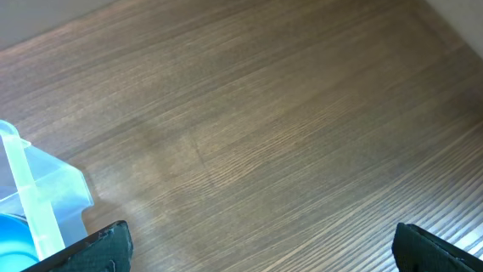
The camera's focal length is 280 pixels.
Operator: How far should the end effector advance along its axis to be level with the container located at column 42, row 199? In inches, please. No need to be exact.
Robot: Approx. 5 in.
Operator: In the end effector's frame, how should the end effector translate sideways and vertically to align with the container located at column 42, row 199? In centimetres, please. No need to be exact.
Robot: Move 22 cm to the left and 9 cm down.
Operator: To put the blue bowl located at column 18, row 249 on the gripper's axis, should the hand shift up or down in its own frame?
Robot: For pointing at the blue bowl located at column 18, row 249, the required vertical shift in the gripper's frame is down.
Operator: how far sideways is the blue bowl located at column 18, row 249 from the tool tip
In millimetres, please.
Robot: Maybe 279 mm to the left.
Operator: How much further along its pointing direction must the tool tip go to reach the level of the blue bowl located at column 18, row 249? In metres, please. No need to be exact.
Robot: About 0.15 m.
